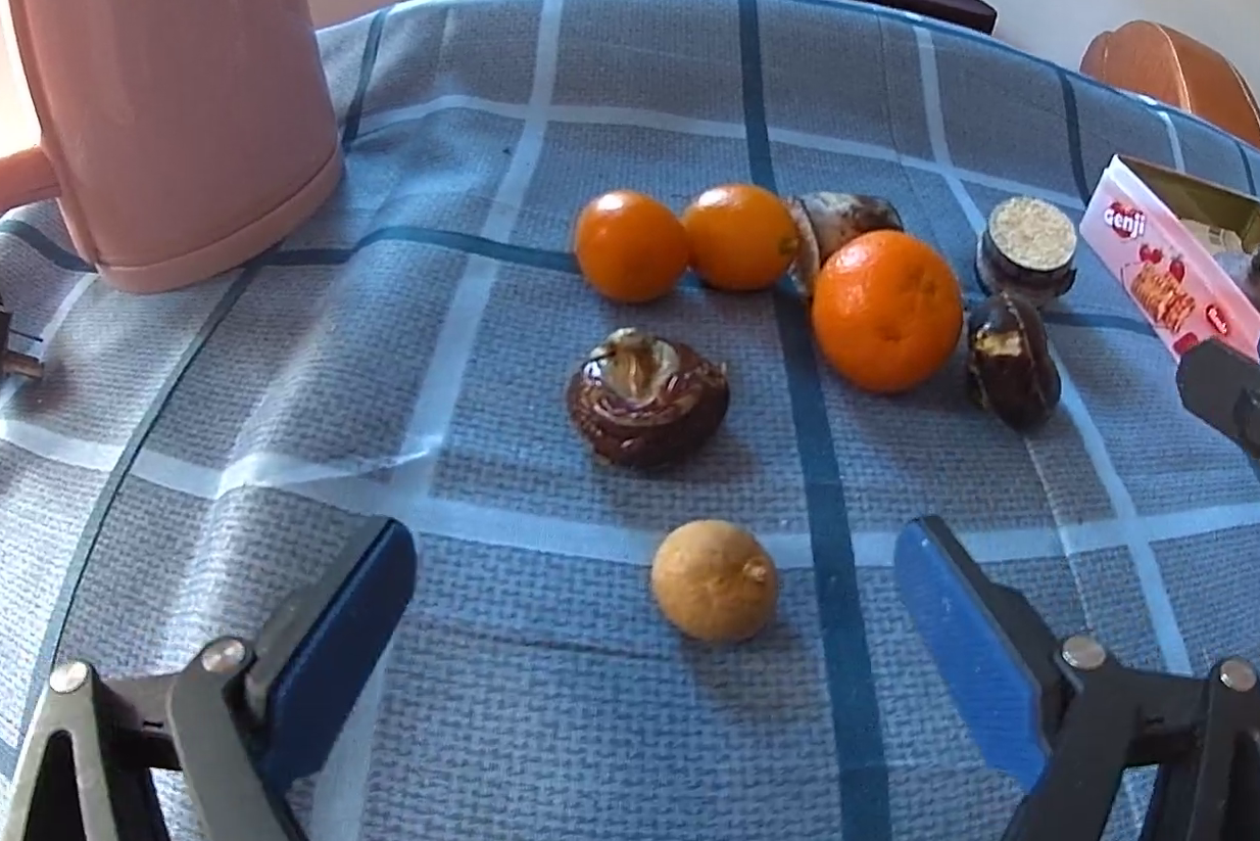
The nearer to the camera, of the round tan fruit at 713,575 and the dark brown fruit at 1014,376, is the round tan fruit.
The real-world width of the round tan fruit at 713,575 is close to 0.026 m.
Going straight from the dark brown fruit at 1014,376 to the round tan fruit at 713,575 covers 0.107 m.
